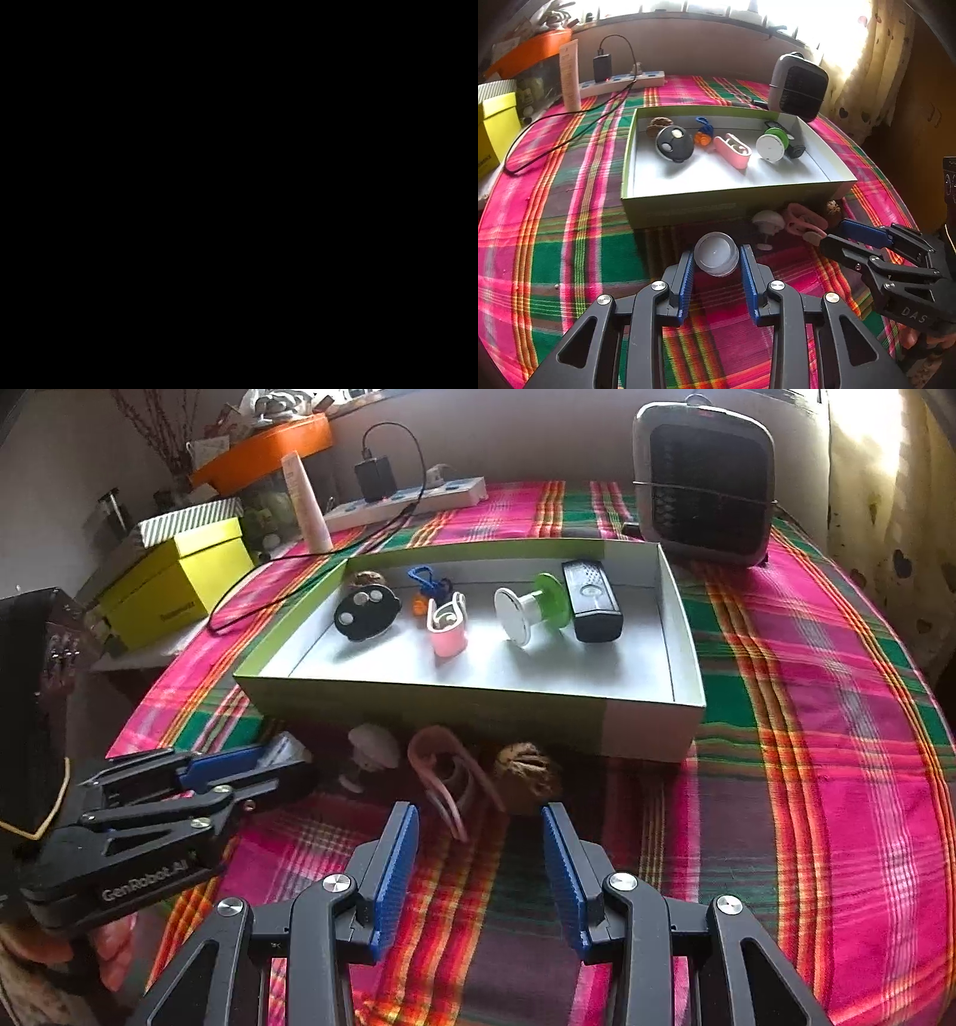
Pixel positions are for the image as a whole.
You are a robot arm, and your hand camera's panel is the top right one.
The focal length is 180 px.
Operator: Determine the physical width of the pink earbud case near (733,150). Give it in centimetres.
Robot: 2.8 cm
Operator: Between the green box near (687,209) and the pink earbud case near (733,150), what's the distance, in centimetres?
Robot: 9.2 cm
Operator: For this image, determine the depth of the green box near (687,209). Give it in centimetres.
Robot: 12.6 cm
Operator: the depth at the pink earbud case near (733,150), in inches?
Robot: 7.3 in
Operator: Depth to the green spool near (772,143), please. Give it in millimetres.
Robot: 201 mm
